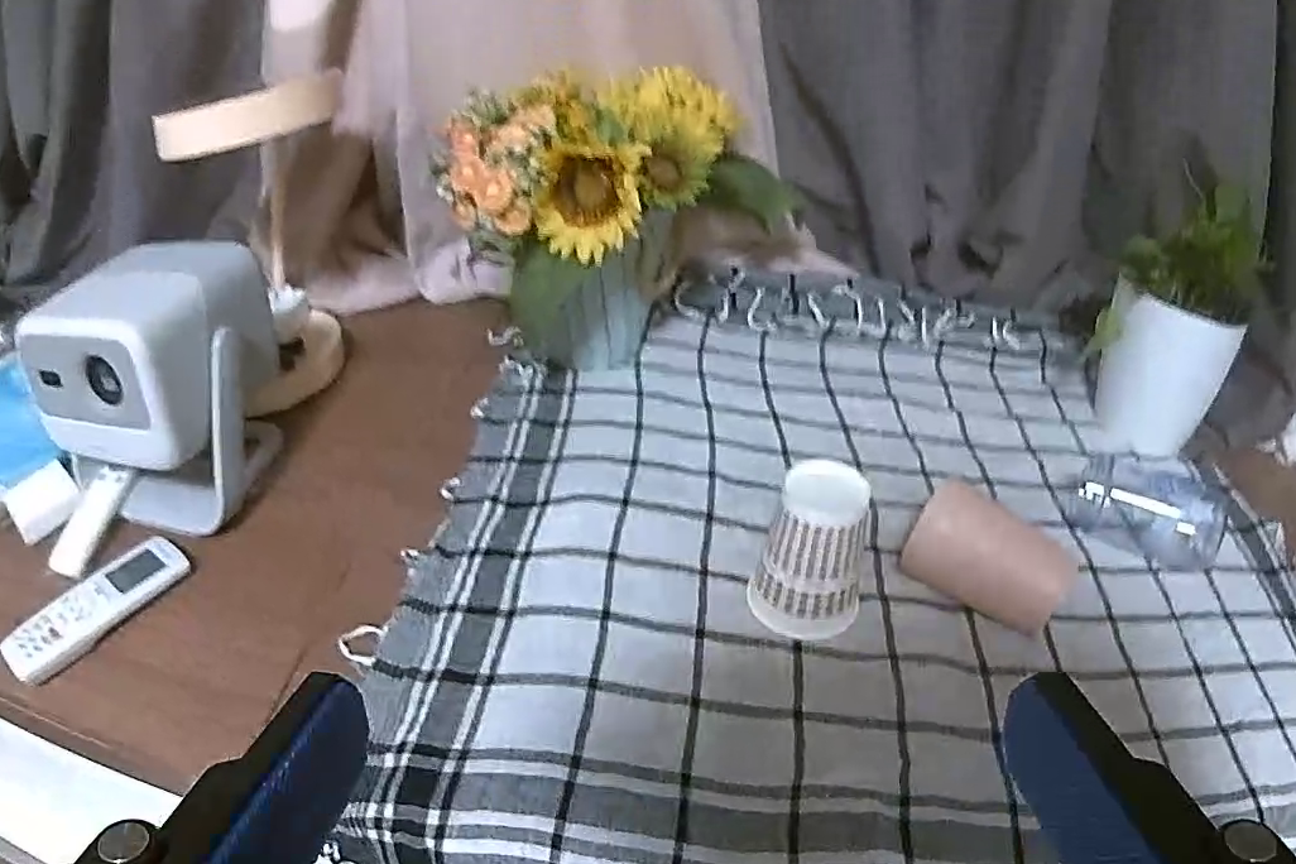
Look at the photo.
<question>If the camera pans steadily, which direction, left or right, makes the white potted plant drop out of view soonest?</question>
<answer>Left.</answer>
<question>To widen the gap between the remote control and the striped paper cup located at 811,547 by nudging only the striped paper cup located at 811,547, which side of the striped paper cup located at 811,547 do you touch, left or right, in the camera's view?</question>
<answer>Left.</answer>
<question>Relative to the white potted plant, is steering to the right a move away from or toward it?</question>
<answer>Toward.</answer>
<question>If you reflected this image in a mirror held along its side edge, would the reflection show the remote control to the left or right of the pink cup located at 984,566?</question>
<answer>Right.</answer>
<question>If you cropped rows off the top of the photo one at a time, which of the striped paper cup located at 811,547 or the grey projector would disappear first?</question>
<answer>The grey projector.</answer>
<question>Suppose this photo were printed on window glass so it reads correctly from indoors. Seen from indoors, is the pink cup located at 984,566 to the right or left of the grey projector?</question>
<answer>Right.</answer>
